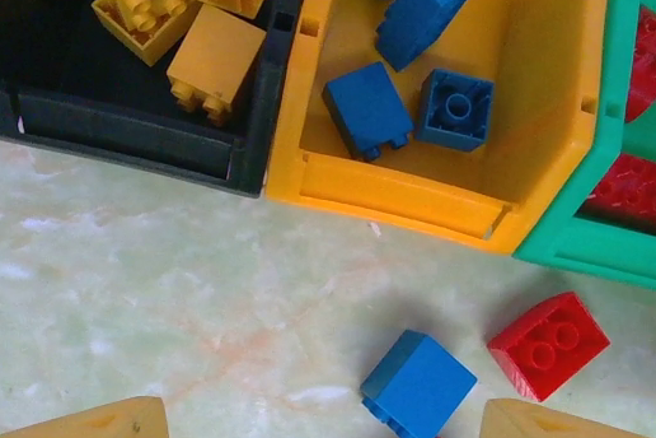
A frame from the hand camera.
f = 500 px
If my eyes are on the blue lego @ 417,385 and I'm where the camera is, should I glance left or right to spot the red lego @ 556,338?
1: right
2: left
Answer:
1
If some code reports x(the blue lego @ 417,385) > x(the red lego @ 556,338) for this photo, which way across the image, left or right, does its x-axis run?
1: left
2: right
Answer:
1
